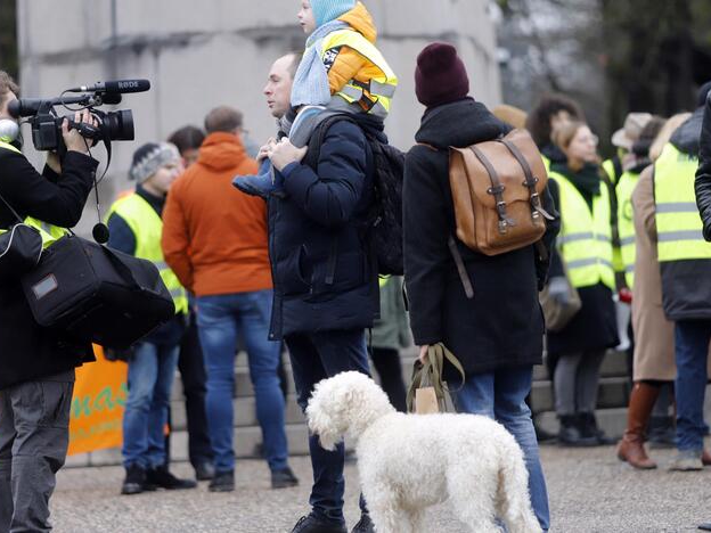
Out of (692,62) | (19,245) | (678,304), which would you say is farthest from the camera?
(692,62)

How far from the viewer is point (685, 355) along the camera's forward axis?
1790cm

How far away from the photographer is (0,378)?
1203 centimetres

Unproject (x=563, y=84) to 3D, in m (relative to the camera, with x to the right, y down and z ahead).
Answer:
(4.41, -3.85, 64.84)

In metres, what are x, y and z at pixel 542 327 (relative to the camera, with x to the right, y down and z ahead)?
(0.76, 0.25, 12.33)

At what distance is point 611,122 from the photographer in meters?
51.5

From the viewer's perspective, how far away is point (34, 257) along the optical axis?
38.5 feet

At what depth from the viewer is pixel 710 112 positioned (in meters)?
13.2

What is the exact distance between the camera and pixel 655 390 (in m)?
18.6

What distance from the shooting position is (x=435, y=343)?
11966mm

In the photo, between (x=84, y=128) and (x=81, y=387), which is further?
(x=81, y=387)

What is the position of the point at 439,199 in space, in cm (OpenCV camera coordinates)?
(33, -26, 1191)

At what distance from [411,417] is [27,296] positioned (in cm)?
166

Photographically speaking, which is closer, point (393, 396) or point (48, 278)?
point (48, 278)

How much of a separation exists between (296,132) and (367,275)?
27.6 inches

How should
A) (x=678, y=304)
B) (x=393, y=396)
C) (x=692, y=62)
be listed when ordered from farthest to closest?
(x=692, y=62) > (x=393, y=396) > (x=678, y=304)

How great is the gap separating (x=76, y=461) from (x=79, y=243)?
993cm

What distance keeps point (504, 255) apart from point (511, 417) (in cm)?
70

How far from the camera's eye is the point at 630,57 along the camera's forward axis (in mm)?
48679

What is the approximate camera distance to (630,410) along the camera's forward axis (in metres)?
18.7

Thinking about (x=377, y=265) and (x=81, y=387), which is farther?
(x=81, y=387)

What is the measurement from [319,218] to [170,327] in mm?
6251

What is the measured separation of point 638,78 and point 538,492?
36.9 meters
